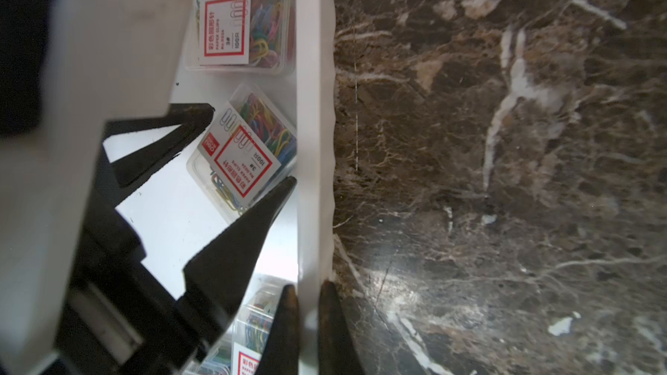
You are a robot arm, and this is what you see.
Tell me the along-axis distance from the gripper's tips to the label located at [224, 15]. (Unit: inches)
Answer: 3.8 in or so.
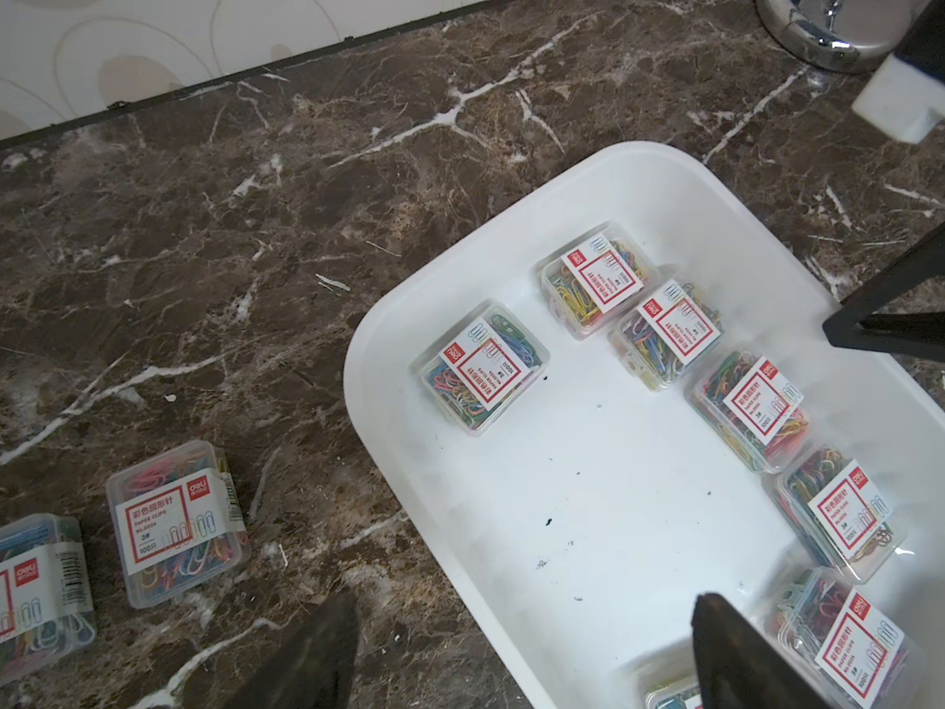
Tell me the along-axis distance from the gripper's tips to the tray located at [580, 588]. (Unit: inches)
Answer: 4.3 in or so.
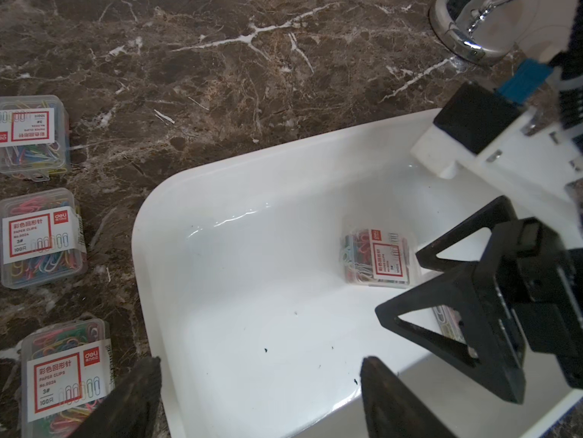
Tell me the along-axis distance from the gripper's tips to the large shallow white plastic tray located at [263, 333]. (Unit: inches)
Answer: 4.0 in or so.
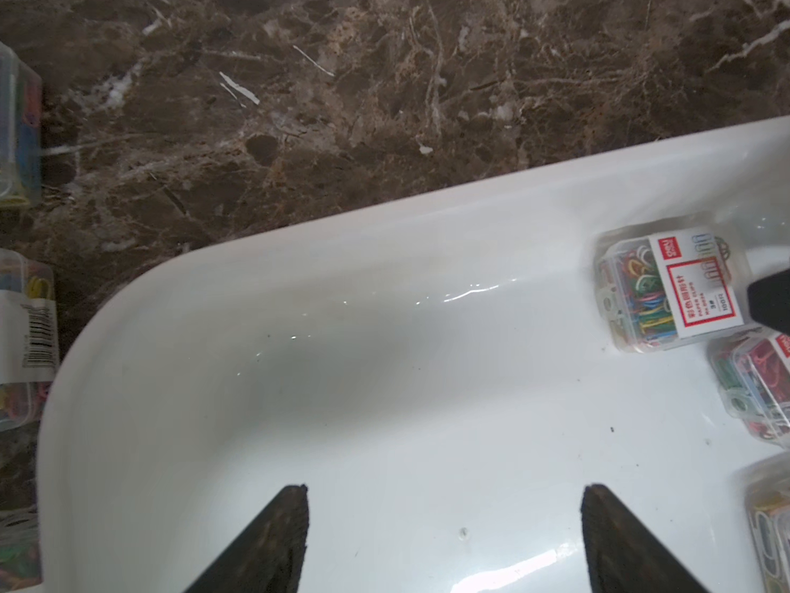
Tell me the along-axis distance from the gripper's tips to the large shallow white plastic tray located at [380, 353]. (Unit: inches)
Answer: 3.3 in or so.
